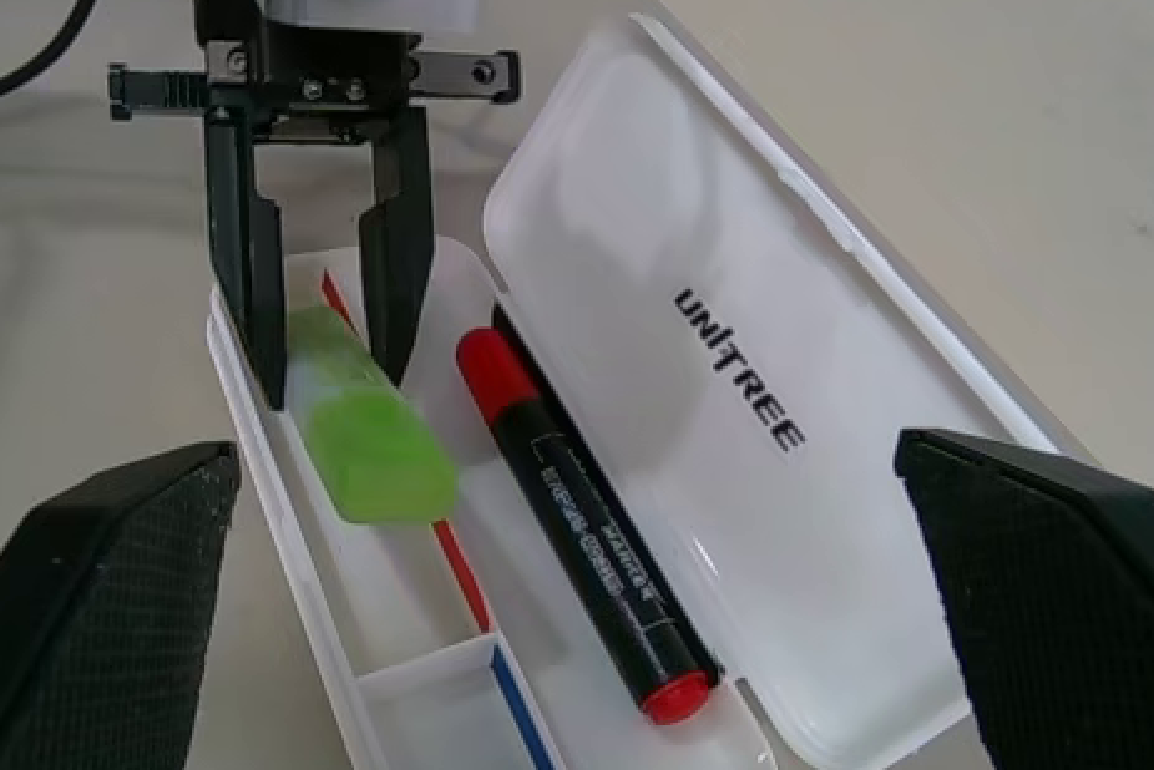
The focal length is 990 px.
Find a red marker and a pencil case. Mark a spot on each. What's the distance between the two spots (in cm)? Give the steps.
Red marker: pixel (569, 519), depth ≈ 25.4 cm
Pencil case: pixel (709, 412), depth ≈ 25.0 cm
Offset in the image plane ≈ 4.5 cm
Depth offset = 25.4 - 25.0 = 0.4 cm
Total distance = √(offset in the image plane² + depth offset²) = √(4.5² + 0.4²) = 4.5 cm
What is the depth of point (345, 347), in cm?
25.6
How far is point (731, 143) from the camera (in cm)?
24.5
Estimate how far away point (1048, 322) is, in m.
0.382
